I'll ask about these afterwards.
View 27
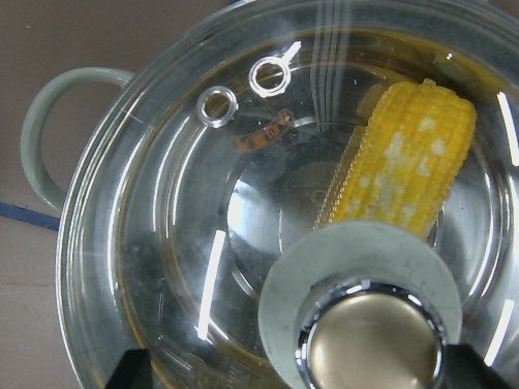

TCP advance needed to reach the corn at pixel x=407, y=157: 7.5 centimeters
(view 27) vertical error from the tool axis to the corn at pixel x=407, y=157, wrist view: Up by 6.2 centimeters
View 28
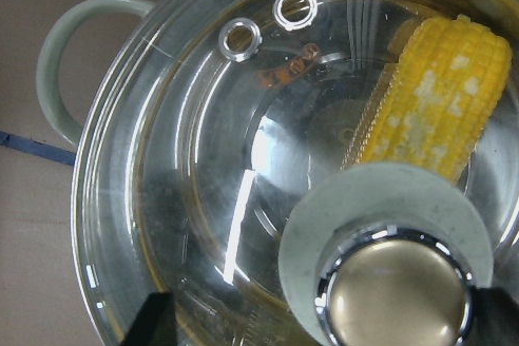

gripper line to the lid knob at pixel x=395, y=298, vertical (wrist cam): Up by 1.2 centimeters
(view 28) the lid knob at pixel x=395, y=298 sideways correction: Right by 1.9 centimeters
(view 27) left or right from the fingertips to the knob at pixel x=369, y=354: Right
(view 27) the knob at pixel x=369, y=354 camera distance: 14.0 centimeters
